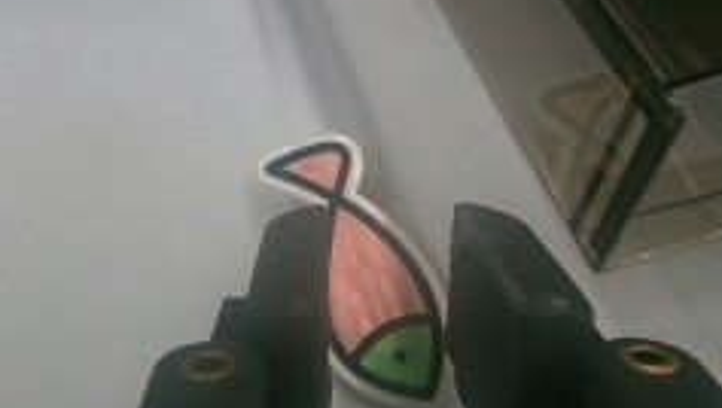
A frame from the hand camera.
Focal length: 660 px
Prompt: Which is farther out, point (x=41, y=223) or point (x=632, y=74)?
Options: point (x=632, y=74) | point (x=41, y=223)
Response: point (x=41, y=223)

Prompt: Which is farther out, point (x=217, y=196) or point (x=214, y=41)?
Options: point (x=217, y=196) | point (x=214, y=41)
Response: point (x=214, y=41)

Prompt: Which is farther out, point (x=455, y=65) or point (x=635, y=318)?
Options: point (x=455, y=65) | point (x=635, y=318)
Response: point (x=455, y=65)

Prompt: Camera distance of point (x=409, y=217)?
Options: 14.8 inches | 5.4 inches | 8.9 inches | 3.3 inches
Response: 5.4 inches

